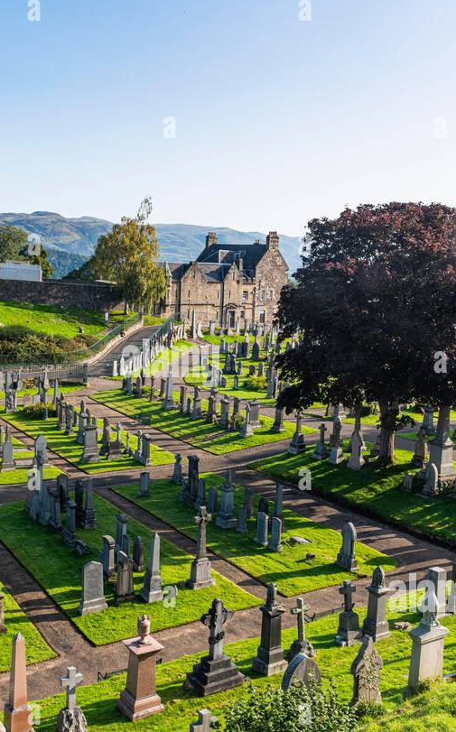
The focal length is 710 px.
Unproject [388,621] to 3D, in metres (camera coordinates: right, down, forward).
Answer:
(3.90, 6.24, 17.37)

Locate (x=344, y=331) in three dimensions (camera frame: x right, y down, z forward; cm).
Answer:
(440, -127, 2766)

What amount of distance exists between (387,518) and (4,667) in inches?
586

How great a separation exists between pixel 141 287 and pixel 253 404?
4114cm

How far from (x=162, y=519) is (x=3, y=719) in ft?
42.3

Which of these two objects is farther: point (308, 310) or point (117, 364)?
point (117, 364)

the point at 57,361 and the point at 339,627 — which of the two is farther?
the point at 57,361

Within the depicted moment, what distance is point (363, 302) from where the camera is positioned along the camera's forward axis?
28067 millimetres

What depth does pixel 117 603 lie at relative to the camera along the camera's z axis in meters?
17.9

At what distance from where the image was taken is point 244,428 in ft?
120

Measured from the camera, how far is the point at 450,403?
88.6 feet

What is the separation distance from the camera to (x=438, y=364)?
2584 cm

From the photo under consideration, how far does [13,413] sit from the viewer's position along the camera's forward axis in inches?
1595

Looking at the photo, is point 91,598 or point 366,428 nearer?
point 91,598

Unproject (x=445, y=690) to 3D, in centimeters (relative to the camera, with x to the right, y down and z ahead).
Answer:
(380, 570, 1248)

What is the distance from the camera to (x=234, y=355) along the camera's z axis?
58148mm

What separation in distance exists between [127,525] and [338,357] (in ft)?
34.1

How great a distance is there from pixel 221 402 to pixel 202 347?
31242 millimetres

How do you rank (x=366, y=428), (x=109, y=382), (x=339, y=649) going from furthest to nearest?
(x=109, y=382), (x=366, y=428), (x=339, y=649)

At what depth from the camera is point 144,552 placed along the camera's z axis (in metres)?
20.0

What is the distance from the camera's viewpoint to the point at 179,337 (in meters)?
73.9

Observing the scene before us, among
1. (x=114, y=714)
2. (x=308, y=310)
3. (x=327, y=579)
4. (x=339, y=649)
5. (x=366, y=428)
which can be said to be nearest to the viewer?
(x=114, y=714)

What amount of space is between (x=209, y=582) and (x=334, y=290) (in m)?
14.0
